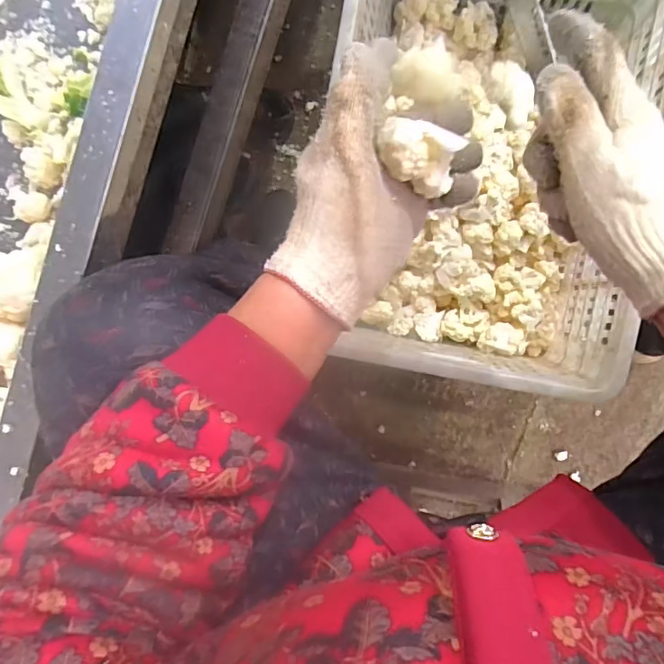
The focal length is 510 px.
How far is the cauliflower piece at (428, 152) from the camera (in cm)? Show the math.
Edge pixels: (376, 145), (453, 179)
Real span ≈ 5.3 cm
Span in pixels = √((453 − 376)² + (179 − 145)²) = 84 px
Depth = focal length × real span ÷ span in pixels = 510 × 5.3 ÷ 84 = 32.2 cm
